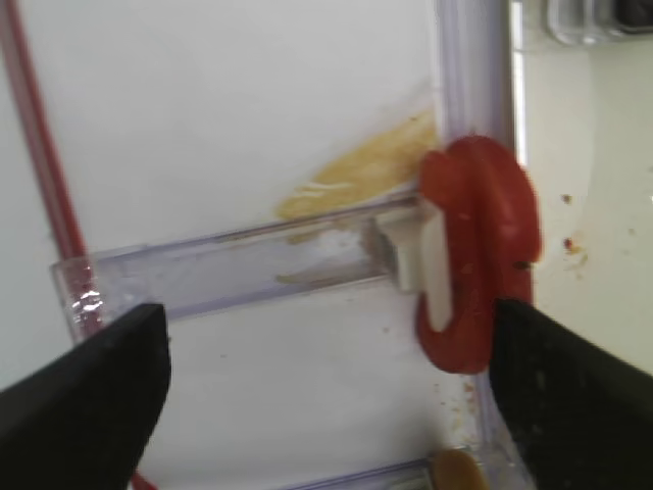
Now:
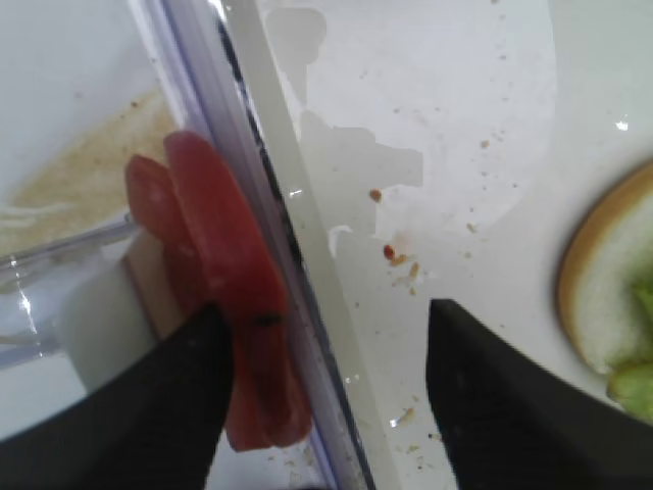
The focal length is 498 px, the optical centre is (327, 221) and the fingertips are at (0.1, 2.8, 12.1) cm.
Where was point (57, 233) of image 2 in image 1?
[336, 204]
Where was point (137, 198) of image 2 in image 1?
[428, 180]
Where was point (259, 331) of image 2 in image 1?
[514, 271]
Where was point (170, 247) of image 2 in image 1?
[451, 214]
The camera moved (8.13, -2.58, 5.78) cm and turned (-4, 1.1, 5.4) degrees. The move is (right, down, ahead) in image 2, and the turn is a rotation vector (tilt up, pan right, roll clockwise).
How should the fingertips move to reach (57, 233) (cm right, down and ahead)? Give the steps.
In image 1: (336, 204)
Lens distortion: small
With the camera's turn undone = (336, 204) rotated by (4, -1.1, -5.4) degrees = (323, 169)
Disparity in x = 323 - 57 = 266 px
Pixels from centre = 323 - 327 = -4 px
Depth = (focal length × move right - pixels from centre × move ahead) / disparity = (498 × 8.13 - (-4) × 5.78) / 266 = (4048.74 - (-23.12)) / 266 = 4071.86 / 266 = 15.3 cm
Right of the camera = (x - centre x) × depth / focal length = (57 - 327) × 15.3 / 498 = -8.3 cm
Down from the camera = (y - centre y) × depth / focal length = (233 - 221) × 15.3 / 498 = 0.4 cm
From the fingertips = (right, down, depth) - fingertips = (-8.3, 0.4, 15.3) - (0.1, 2.8, 12.1) = (-8.4, -2.4, 3.2) cm
Would the fingertips close on that exact spot? no
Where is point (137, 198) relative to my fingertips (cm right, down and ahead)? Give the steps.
In image 1: (428, 180)
Lens distortion: small
With the camera's turn undone = (428, 180) rotated by (4, -1.1, -5.4) degrees = (413, 136)
Disparity in x = 413 - 137 = 276 px
Pixels from centre = 413 - 327 = 86 px
Depth = (focal length × move right - pixels from centre × move ahead) / disparity = (498 × 8.13 - 86 × 5.78) / 276 = (4048.74 - 497.08) / 276 = 3551.66 / 276 = 12.9 cm
Right of the camera = (x - centre x) × depth / focal length = (137 - 327) × 12.9 / 498 = -4.9 cm
Down from the camera = (y - centre y) × depth / focal length = (198 - 221) × 12.9 / 498 = -0.6 cm
From the fingertips = (right, down, depth) - fingertips = (-4.9, -0.6, 12.9) - (0.1, 2.8, 12.1) = (-5.0, -3.4, 0.8) cm
Would the fingertips close on that exact spot? no
